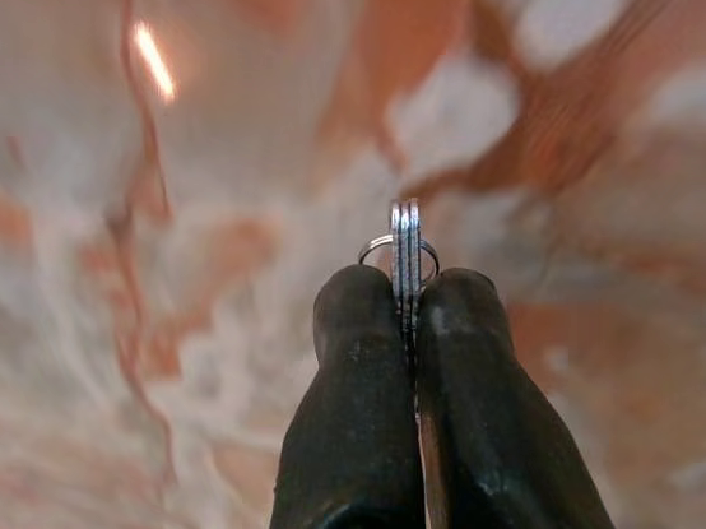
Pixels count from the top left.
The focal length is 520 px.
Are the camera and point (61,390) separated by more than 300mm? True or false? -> False
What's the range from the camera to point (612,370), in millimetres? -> Approx. 141mm
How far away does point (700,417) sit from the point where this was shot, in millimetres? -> Approx. 144mm
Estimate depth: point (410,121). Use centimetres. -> Approx. 11.0cm
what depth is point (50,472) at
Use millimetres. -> Approx. 290mm
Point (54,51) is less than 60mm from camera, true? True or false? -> False
